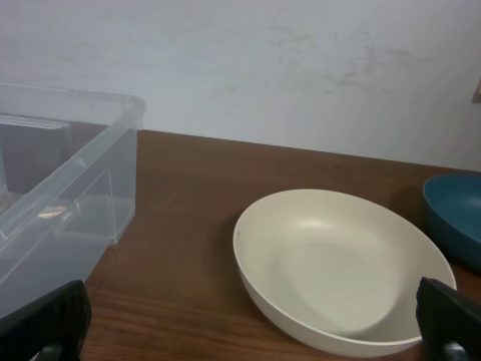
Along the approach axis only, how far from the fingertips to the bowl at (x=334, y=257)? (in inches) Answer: 8.8 in
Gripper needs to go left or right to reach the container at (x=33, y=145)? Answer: Left
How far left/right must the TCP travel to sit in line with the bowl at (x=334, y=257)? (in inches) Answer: Right: 3.8 in
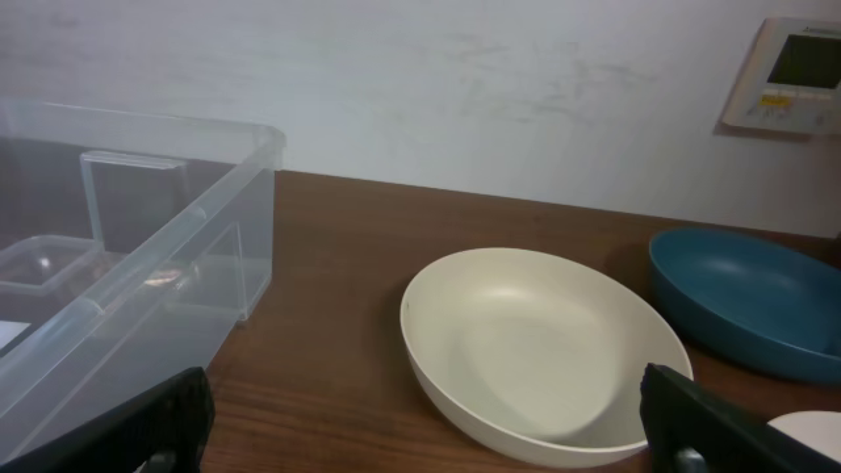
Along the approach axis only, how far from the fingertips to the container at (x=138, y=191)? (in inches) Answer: 11.4 in
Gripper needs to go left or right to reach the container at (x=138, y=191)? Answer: Left
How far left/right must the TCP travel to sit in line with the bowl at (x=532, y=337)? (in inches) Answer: Right: 3.8 in
